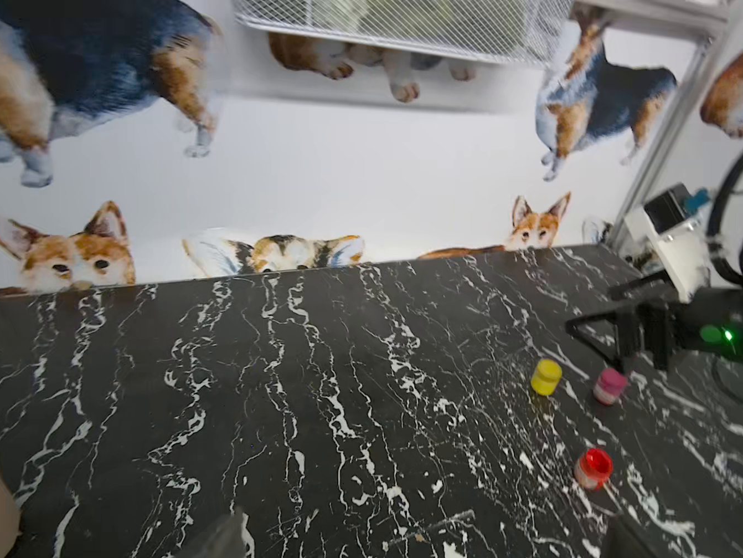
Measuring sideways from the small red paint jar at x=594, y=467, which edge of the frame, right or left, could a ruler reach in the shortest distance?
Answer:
right
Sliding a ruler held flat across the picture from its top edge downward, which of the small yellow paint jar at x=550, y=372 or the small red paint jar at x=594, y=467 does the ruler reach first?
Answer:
the small yellow paint jar
